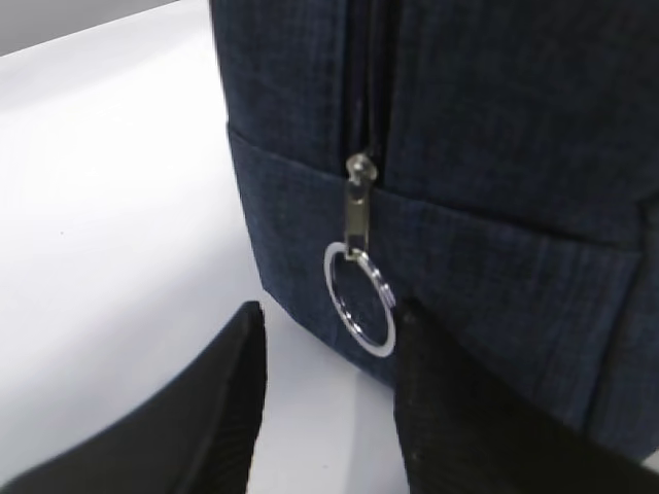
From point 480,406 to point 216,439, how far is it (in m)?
0.04

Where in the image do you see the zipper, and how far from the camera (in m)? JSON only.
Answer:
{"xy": [357, 201], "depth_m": 0.113}

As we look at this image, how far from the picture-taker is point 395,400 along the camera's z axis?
0.12 m

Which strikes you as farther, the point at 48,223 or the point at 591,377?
the point at 48,223

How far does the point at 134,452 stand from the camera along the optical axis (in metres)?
0.06

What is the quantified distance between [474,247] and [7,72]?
1.824 feet

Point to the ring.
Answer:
[359, 300]

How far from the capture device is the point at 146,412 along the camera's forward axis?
7.4 cm

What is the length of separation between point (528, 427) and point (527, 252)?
40mm

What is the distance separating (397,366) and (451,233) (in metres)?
0.03

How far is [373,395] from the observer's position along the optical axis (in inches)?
6.58

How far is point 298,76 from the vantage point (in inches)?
4.19

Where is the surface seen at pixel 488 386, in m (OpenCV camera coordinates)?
(0.025, 0.025, 0.081)

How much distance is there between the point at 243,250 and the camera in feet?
0.78

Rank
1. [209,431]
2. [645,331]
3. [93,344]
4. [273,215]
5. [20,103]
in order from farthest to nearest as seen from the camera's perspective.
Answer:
[20,103]
[93,344]
[273,215]
[645,331]
[209,431]

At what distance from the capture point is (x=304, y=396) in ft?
0.56

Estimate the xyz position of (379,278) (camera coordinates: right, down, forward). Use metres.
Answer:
(0.011, 0.012, 0.120)

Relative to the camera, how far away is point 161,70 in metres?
0.44

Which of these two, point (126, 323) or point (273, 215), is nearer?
point (273, 215)
